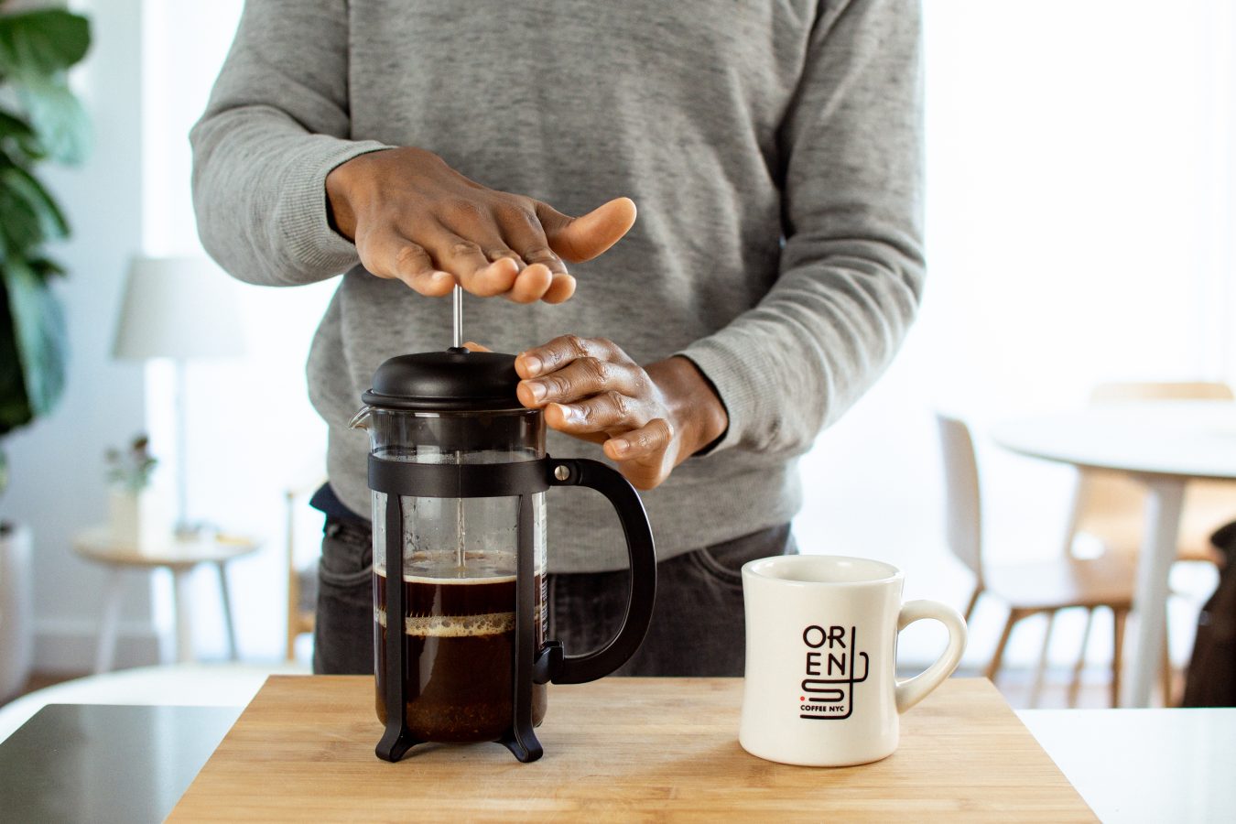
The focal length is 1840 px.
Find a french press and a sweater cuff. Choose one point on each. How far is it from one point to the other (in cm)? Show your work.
French press: pixel (475, 554), depth ≈ 102.8 cm
Sweater cuff: pixel (313, 205), depth ≈ 111.4 cm
Offset in the image plane ≈ 23.0 cm
Depth offset = 111.4 − 102.8 = 8.6 cm
Total distance = √(offset in the image plane² + depth offset²) = √(23.0² + 8.6²) = 24.6 cm
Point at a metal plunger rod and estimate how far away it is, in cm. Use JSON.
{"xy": [459, 456], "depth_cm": 99.8}
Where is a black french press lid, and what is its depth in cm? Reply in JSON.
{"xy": [445, 382], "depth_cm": 96.3}
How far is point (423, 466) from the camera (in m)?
0.984
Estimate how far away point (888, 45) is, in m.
1.386
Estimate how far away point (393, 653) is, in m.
1.008
